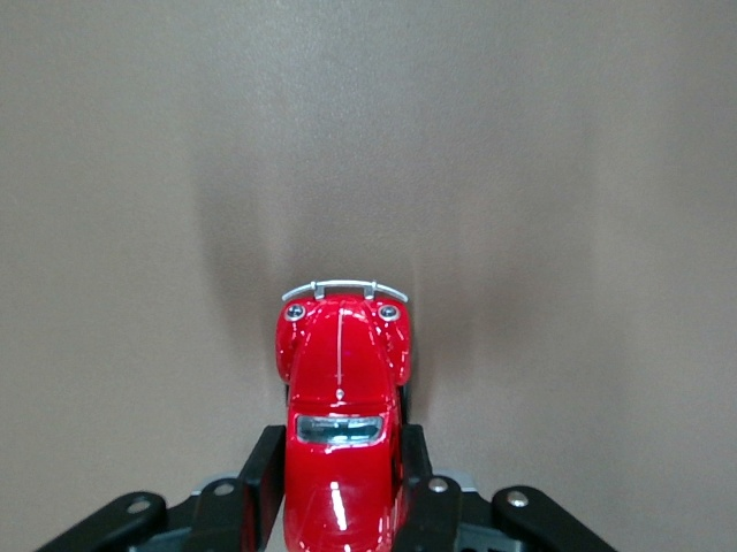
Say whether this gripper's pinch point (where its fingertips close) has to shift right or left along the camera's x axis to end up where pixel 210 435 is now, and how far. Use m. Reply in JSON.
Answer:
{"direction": "left", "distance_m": 0.051}

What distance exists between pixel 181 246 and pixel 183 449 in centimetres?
7.8

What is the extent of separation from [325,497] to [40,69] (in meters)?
0.169

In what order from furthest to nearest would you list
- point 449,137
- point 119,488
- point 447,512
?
point 119,488 → point 449,137 → point 447,512

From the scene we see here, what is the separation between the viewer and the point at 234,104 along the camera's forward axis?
15.1cm

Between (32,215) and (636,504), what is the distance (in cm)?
24.7

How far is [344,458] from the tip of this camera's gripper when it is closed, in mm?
37

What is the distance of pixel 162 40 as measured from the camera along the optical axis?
5.84 inches

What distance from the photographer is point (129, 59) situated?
15.0cm

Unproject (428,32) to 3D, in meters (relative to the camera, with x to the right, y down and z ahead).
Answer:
(0.019, -0.081, 0.145)

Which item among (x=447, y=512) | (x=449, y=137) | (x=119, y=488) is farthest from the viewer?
(x=119, y=488)

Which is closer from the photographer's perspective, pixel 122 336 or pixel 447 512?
pixel 447 512

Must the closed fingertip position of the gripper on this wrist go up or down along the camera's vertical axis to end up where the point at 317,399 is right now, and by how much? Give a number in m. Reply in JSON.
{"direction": "up", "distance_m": 0.027}

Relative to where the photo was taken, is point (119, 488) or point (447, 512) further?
point (119, 488)

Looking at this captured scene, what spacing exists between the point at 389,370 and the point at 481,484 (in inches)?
2.70

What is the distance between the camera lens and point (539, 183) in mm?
151

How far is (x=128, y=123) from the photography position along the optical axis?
15.3 centimetres

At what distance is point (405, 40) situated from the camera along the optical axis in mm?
146

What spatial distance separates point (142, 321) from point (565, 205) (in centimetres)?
15.7

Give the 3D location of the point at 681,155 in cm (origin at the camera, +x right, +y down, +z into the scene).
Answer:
(10.4, -4.2, 14.9)

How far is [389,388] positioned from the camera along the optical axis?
0.446 ft

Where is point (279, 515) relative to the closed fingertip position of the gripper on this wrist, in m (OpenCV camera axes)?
(-0.026, 0.029, 0.008)

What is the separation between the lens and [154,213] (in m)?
0.157

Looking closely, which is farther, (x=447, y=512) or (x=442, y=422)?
(x=442, y=422)

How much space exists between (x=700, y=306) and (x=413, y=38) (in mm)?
136

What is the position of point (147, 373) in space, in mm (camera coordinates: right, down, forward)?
(-84, 35, 166)

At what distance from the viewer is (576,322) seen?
158 millimetres
